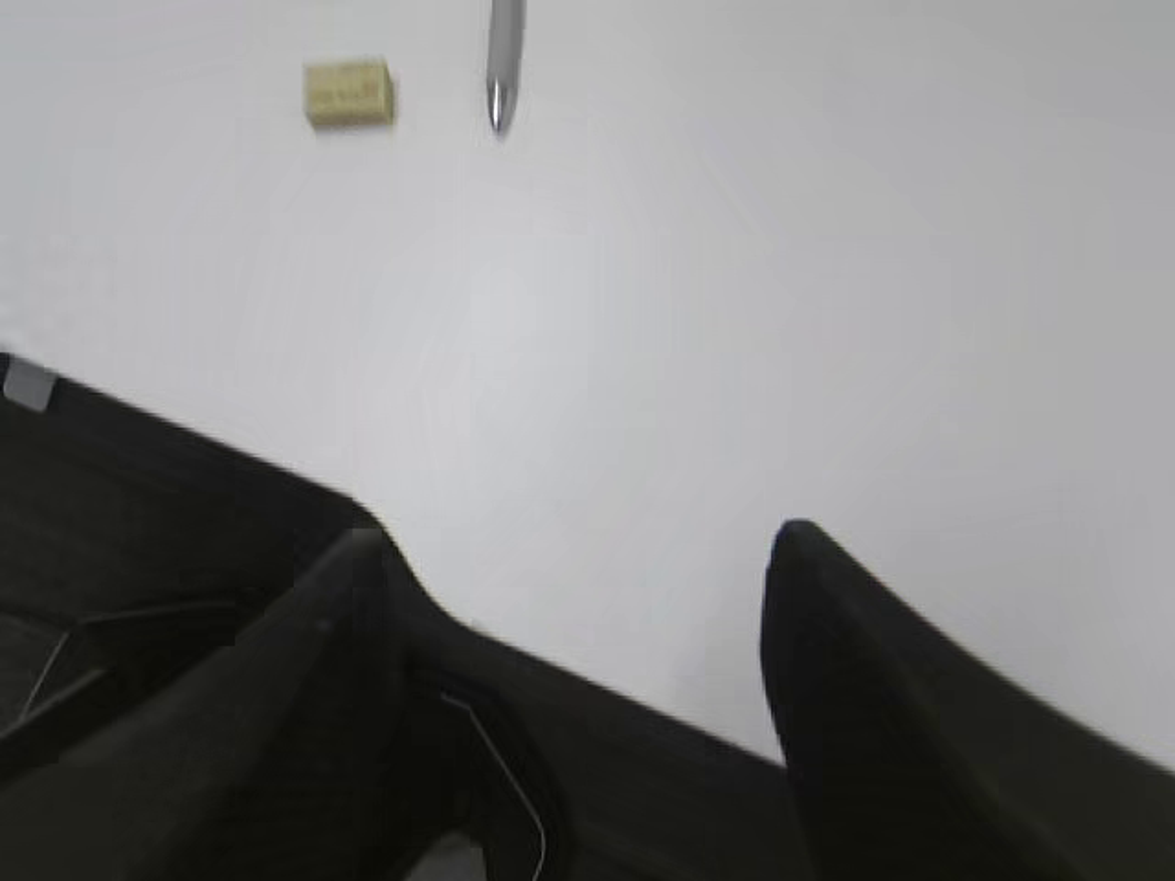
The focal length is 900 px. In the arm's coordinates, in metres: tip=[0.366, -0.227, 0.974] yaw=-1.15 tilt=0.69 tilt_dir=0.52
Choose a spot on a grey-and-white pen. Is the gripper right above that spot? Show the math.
Grey-and-white pen: at (503, 55)
Spot straight below the gripper: (616, 623)
Error right in the picture ≈ -0.040 m
Error up in the picture ≈ 0.216 m
Picture right, in the arm's axes = (cos(yaw), sin(yaw)) = (cos(-1.15), sin(-1.15)) = (0.408, -0.913)
Picture up, in the arm's axes = (-sin(yaw), cos(yaw)) = (0.913, 0.408)
Move = error right * picture right + error up * picture up = -0.040 * (0.408, -0.913) + 0.216 * (0.913, 0.408) = (0.181, 0.125) m
New position = tip + move = (0.366, -0.227) + (0.181, 0.125) = (0.547, -0.102) m
Length of the move = sqrt(0.181^2 + 0.125^2) = 0.220 m
Lined up (within 0.02 m)? 0.220 >= 0.02, so no
